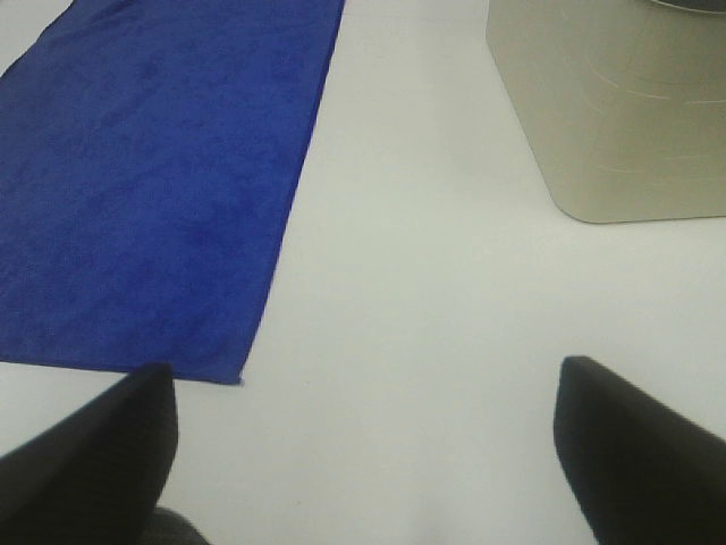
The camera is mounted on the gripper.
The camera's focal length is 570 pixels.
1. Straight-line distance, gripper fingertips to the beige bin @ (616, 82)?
roughly 314 mm
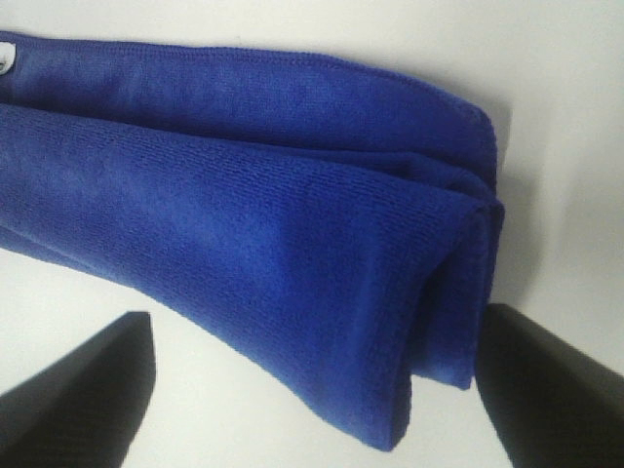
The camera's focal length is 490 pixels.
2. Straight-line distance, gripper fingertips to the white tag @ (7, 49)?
roughly 228 mm
